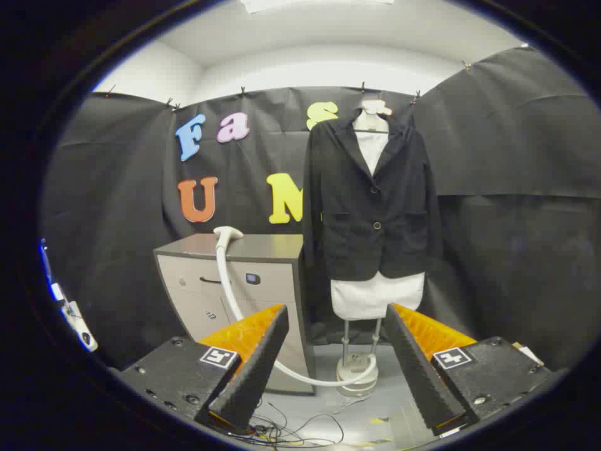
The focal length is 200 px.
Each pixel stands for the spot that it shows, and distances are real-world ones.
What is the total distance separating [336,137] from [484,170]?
0.617 m

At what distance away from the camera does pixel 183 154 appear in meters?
1.095

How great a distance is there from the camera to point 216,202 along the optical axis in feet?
3.812

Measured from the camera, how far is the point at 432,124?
0.822 metres

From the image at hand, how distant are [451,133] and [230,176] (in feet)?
4.077

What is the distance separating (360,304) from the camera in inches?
24.87

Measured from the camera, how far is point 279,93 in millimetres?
1020

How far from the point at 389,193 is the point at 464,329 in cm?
94.0

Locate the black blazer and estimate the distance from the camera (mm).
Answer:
(370, 200), 619 mm

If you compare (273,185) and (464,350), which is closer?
(464,350)

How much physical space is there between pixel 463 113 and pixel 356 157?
2.215ft

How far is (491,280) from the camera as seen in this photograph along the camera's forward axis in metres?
0.510

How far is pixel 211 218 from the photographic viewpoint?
1180 mm

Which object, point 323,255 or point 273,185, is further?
point 273,185

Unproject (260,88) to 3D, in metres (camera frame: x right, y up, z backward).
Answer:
(-0.337, 1.036, -1.015)

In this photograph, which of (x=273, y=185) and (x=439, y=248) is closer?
(x=439, y=248)

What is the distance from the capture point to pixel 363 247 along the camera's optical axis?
625 millimetres

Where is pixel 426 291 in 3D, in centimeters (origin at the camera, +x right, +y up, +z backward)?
(76.5, -48.1, -101.4)
